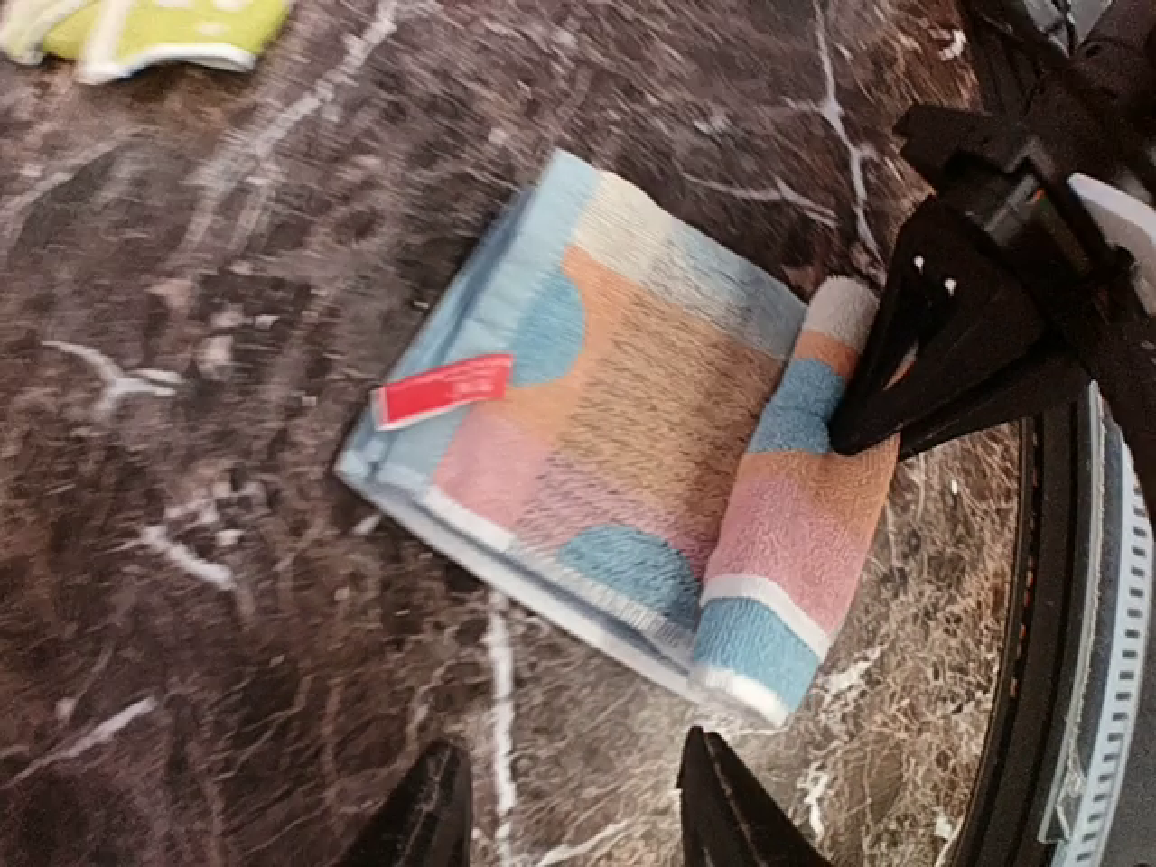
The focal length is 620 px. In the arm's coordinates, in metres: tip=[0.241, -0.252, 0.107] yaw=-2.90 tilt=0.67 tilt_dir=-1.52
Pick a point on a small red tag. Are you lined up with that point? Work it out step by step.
Small red tag: at (407, 401)
Spot straight below the gripper: (531, 679)
Gap right in the picture ≈ -0.037 m
Gap up in the picture ≈ 0.081 m
Picture right, in the arm's axes = (cos(yaw), sin(yaw)) = (cos(-2.90), sin(-2.90)) = (-0.971, -0.239)
Picture up, in the arm's axes = (-sin(yaw), cos(yaw)) = (0.239, -0.971)
Move = gap right * picture right + gap up * picture up = -0.037 * (-0.971, -0.239) + 0.081 * (0.239, -0.971) = (0.055, -0.070) m
New position = tip + move = (0.241, -0.252) + (0.055, -0.070) = (0.296, -0.322) m
Distance to move = sqrt(0.055^2 + (-0.070)^2) = 0.089 m
Lined up (within 0.02 m)? 0.089 >= 0.02, so no
